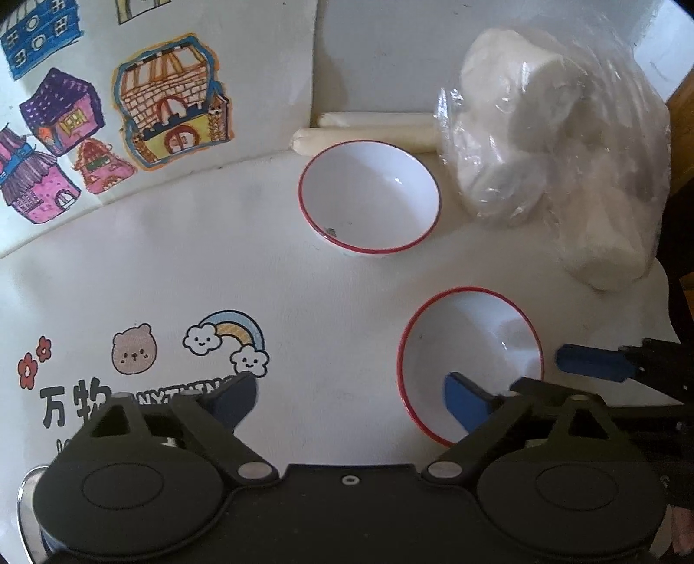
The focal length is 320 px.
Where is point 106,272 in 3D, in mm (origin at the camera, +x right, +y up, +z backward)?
(-187, 20, -195)

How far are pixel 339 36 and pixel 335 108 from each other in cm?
6.6

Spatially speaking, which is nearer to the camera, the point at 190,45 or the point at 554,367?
the point at 190,45

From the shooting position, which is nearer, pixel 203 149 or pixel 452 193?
pixel 203 149

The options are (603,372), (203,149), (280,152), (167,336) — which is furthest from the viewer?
(280,152)

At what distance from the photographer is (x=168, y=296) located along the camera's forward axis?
0.641ft

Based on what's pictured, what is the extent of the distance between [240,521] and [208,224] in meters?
0.211

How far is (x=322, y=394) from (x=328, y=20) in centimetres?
23.3

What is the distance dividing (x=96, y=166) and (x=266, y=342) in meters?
0.195

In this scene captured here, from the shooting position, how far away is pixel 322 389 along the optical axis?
186mm

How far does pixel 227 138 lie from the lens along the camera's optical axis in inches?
8.25

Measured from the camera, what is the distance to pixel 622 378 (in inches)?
5.47

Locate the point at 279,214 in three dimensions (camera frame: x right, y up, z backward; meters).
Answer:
(-0.051, 0.060, -0.221)

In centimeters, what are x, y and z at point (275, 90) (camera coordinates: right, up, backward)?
(-5.2, 14.4, -18.5)

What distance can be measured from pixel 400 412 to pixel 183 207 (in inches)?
8.34

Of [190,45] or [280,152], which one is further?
[280,152]

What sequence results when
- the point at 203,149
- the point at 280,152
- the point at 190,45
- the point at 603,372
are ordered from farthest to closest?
the point at 280,152 > the point at 203,149 > the point at 603,372 > the point at 190,45

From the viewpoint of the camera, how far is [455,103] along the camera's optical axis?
0.168m

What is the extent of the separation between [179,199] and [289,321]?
134mm

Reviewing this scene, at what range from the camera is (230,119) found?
195mm

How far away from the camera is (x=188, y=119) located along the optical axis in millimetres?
181

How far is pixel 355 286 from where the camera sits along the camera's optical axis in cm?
20.9

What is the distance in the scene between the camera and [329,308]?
20.3cm
